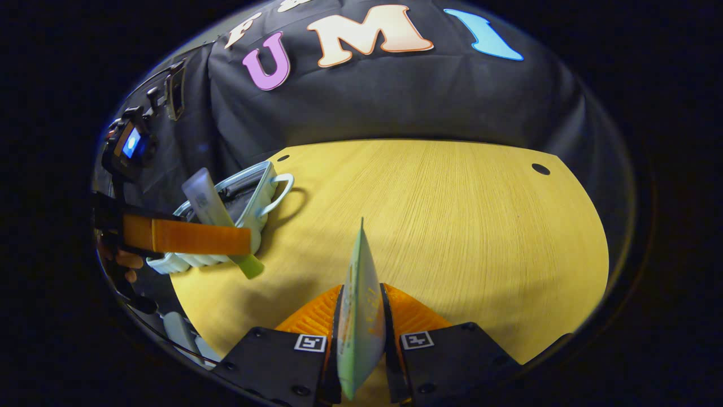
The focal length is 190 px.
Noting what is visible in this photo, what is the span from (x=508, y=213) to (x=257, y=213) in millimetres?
450

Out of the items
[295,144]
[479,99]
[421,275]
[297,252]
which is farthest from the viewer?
[295,144]

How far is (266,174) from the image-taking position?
38.5 centimetres

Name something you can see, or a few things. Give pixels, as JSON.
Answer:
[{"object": "pale green flat tube", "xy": [358, 316]}]

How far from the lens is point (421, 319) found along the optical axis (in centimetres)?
8.3

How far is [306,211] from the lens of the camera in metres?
0.375

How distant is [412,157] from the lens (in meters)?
0.458

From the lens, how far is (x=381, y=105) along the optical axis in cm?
50.1

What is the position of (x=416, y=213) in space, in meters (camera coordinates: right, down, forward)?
(0.094, 0.007, 0.297)

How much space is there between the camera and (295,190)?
17.77 inches

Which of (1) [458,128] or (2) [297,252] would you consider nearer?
(2) [297,252]

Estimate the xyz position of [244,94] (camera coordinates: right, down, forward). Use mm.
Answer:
(-590, -660, 582)

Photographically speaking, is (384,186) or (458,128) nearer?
(384,186)

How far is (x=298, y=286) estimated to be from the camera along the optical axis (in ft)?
0.769

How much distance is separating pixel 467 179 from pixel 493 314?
0.992 ft

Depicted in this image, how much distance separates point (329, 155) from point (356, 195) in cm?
28.8

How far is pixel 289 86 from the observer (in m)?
0.523

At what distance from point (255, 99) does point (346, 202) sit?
79.7cm
